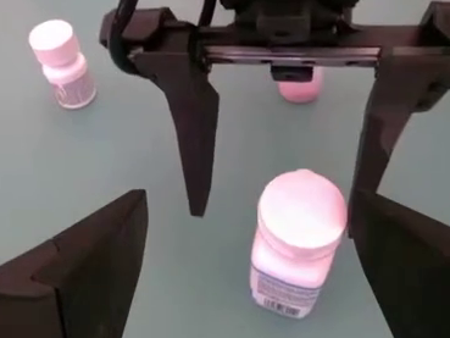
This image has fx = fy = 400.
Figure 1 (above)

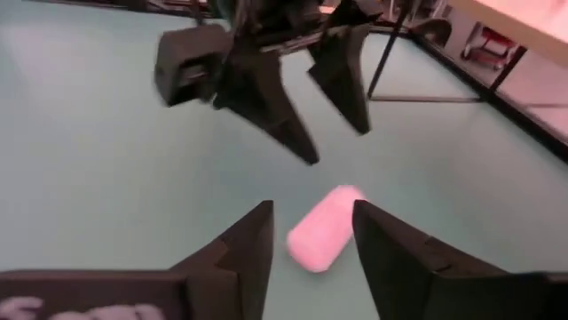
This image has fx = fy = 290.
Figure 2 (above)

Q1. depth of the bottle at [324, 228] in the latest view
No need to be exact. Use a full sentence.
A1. The distance between the lens and the bottle at [324, 228] in the latest view is 7 inches.

